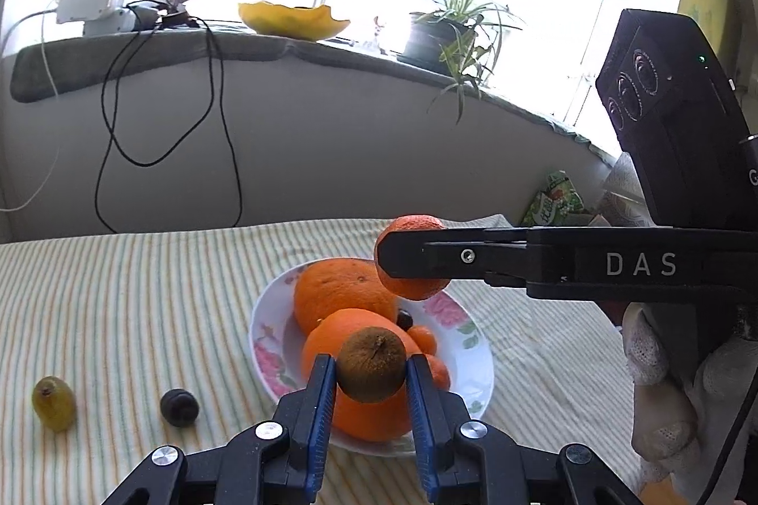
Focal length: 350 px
Report the depth value at the yellow dish seen at (310,24). Answer in a sentence.
Looking through the camera, the yellow dish seen at (310,24) is about 40.7 cm away.
open gripper how much for the small brown fruit seen at (373,354)? Answer in a sentence.
The small brown fruit seen at (373,354) has a width of 2.4 cm.
The small brown fruit seen at (373,354) is how far from the camera? Answer in a sentence.
Relative to the camera, the small brown fruit seen at (373,354) sits at a depth of 11.4 cm.
